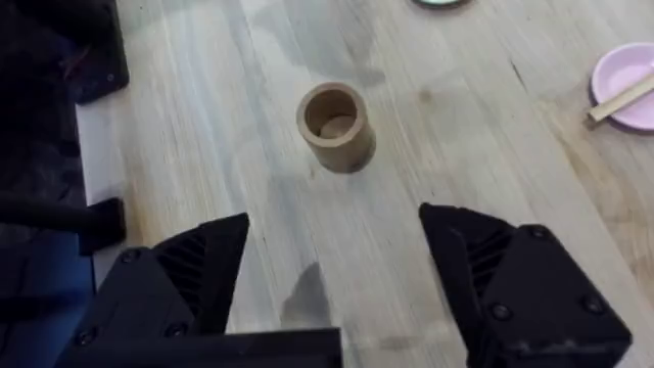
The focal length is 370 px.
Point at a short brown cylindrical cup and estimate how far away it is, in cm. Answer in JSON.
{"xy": [341, 111], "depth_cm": 34.3}
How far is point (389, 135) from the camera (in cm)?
35.2
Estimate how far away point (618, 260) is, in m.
0.290
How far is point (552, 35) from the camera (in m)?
0.349
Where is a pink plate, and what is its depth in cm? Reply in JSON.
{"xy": [625, 65], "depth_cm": 32.4}
